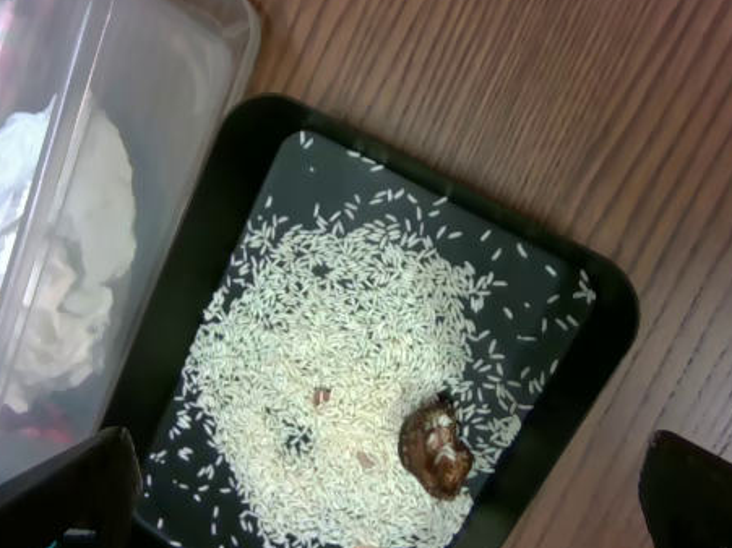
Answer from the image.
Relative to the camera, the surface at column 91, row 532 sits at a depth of eight centimetres.
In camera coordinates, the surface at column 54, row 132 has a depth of twenty-seven centimetres.
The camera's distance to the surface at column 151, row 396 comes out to twenty-nine centimetres.
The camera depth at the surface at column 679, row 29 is twenty-one centimetres.
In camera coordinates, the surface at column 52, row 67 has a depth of twenty-nine centimetres.
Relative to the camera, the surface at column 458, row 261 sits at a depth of twenty-five centimetres.
